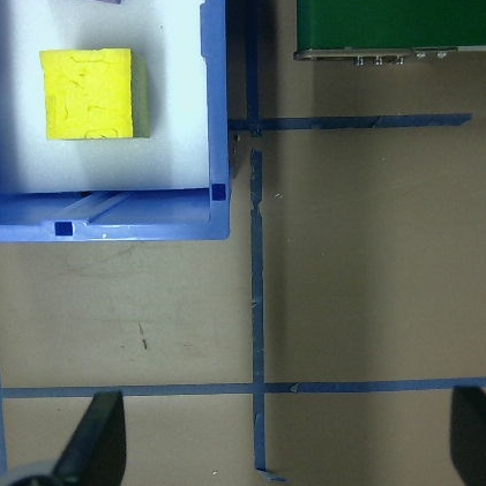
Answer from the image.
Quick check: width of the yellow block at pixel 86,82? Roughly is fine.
2 inches
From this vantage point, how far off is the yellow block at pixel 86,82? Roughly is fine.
14 inches
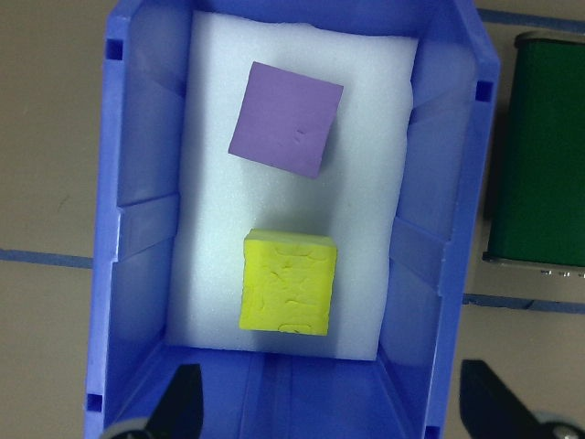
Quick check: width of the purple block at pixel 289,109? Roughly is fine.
2 inches
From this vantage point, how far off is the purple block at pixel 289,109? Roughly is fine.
10 inches
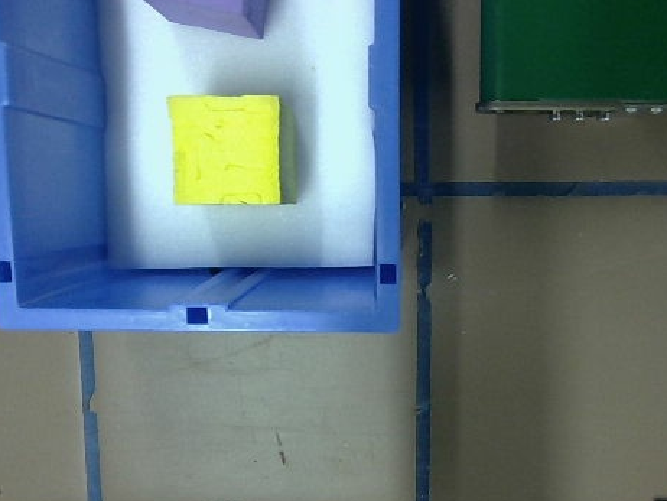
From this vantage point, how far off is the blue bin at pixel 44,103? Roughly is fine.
15 inches
